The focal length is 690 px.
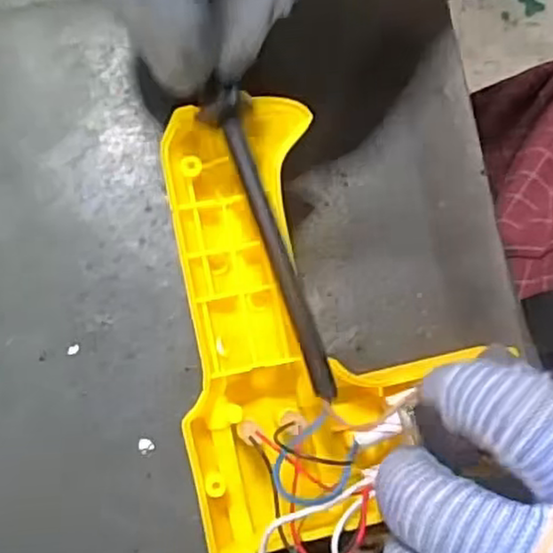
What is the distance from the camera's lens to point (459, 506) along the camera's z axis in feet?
0.596

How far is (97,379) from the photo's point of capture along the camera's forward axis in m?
0.261

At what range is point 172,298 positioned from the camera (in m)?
0.268

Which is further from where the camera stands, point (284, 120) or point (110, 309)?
point (110, 309)

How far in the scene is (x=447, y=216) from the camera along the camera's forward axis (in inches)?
11.15

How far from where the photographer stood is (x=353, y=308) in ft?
0.887

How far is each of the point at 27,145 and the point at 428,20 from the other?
0.175 m

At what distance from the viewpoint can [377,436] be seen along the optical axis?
0.237m

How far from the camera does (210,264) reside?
0.785 feet

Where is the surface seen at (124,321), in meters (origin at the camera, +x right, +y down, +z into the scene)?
(-0.060, 0.018, 0.265)

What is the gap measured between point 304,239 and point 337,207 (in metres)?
0.019

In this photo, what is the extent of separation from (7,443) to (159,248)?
0.094m

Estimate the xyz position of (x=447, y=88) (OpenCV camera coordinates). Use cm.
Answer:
(7.1, -7.9, 29.4)

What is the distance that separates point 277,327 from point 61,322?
8.7 centimetres

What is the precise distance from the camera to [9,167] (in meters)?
0.274

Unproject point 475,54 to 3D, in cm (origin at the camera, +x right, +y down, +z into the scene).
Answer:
(32.5, -36.6, 116.3)

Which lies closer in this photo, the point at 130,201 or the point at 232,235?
the point at 232,235

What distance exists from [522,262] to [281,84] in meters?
0.173

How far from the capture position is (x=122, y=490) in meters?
0.254

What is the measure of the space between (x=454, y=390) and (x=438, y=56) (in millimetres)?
162
